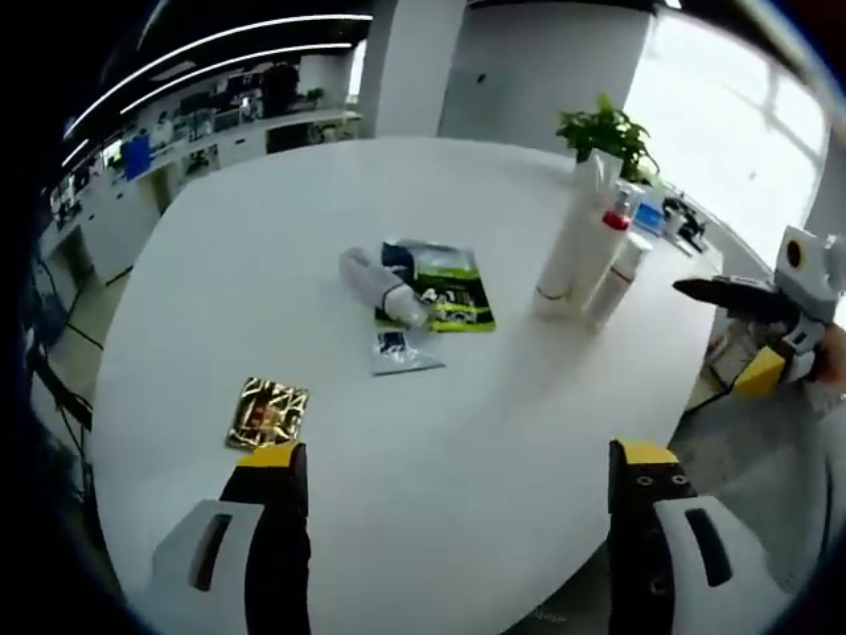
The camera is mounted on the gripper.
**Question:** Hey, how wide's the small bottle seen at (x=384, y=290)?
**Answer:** Something like 1.4 inches.

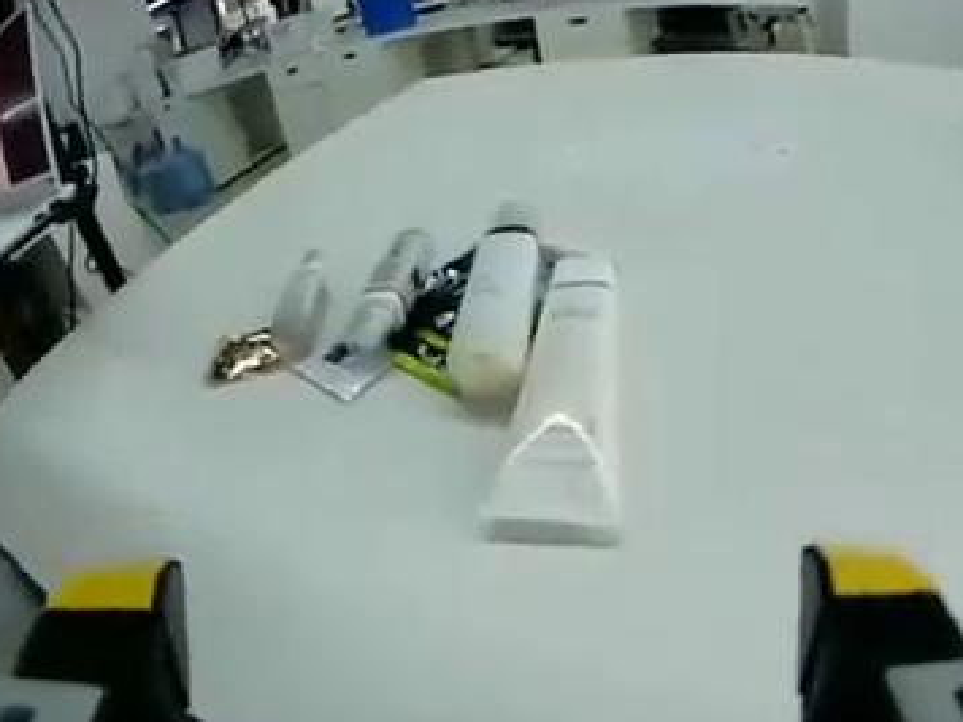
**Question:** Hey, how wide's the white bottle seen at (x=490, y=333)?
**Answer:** Something like 1.6 inches.

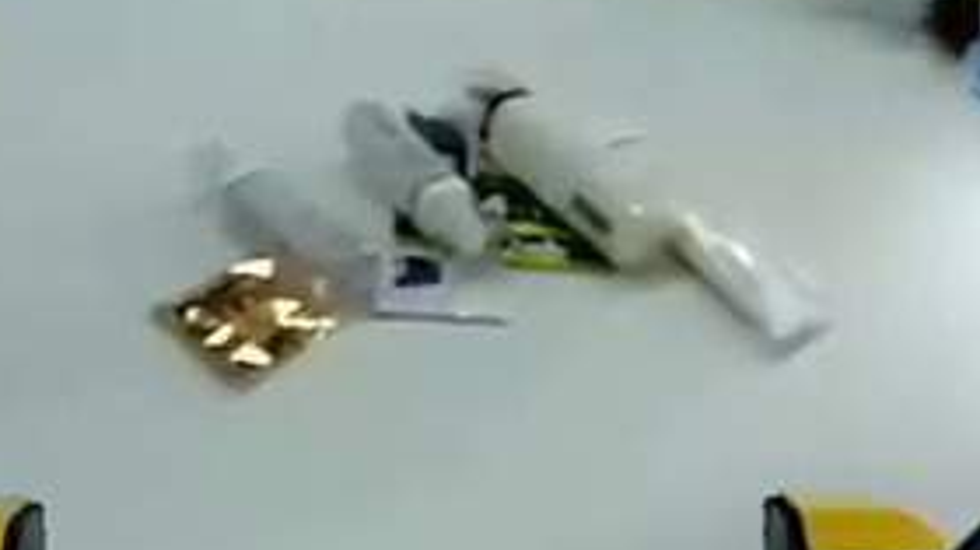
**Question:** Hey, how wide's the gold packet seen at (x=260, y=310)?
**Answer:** Something like 2.6 inches.

